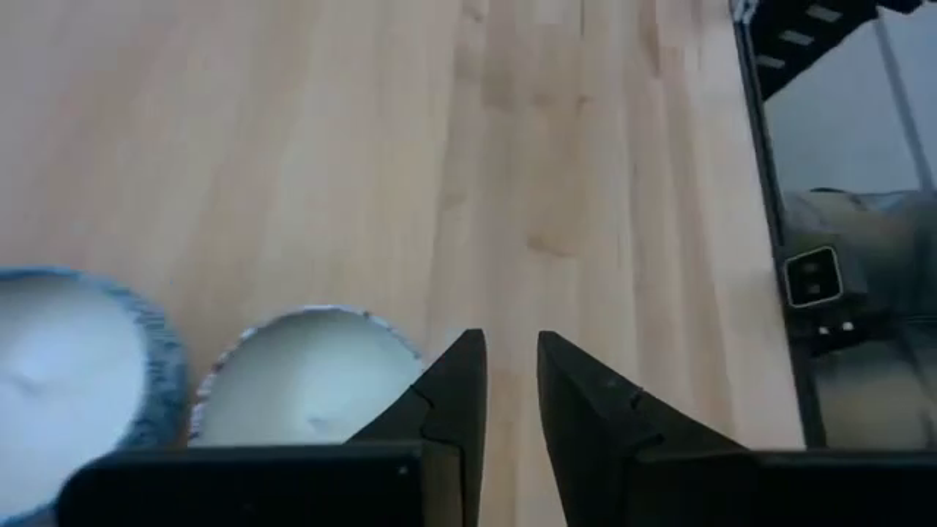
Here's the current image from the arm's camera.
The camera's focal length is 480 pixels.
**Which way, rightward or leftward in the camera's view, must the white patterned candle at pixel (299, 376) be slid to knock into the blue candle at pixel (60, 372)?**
leftward

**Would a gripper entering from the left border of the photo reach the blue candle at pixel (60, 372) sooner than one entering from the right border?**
yes

